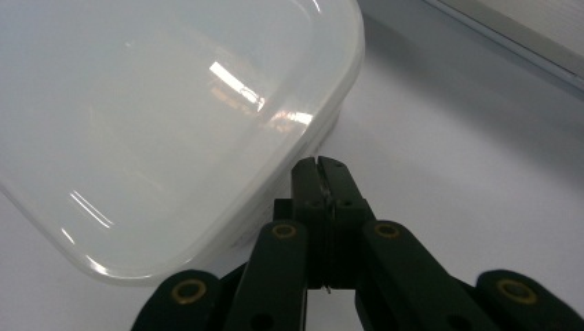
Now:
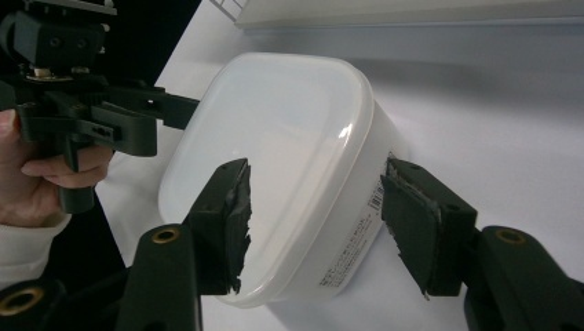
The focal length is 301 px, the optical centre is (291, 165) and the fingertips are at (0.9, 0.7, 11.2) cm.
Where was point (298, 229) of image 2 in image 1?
[233, 202]
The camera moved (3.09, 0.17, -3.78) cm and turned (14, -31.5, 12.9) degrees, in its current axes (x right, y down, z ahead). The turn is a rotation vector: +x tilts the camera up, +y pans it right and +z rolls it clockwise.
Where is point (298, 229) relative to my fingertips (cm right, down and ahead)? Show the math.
Match in image 1: (233, 202)
Lens distortion: small
With the camera's turn undone = (233, 202) rotated by (-14, 31.5, -12.9) degrees = (426, 280)
Disparity in x = 426 − 298 = 128 px
Pixels from centre = 426 − 291 = 135 px
Depth = (focal length × move right − pixels from centre × move ahead) ÷ disparity = (301 × 3.09 − 135 × (-3.78)) ÷ 128 = (930.09 − (-510.3)) ÷ 128 = 1440.39 ÷ 128 = 11.3 cm
Right of the camera = (x − centre x) × depth ÷ focal length = (298 − 291) × 11.3 ÷ 301 = 0.3 cm
Down from the camera = (y − centre y) × depth ÷ focal length = (229 − 165) × 11.3 ÷ 301 = 2.4 cm
Offset = (right, down, depth) − fingertips = (0.3, 2.4, 11.3) − (0.9, 0.7, 11.2) = (-0.6, 1.7, 0.1) cm
Between the fingers? maybe
